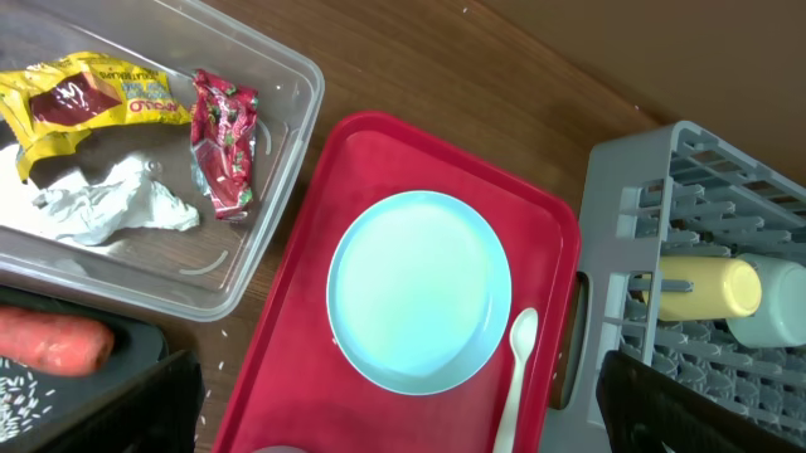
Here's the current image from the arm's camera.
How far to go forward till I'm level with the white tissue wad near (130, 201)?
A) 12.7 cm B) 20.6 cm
B
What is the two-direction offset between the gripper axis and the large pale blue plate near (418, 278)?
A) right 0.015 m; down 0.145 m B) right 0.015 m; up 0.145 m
A
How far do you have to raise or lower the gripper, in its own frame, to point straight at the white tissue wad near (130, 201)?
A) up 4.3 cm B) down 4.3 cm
B
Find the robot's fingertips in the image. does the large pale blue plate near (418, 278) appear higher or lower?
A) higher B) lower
A
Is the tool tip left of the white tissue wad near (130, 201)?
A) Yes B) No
B
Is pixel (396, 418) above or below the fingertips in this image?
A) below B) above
A
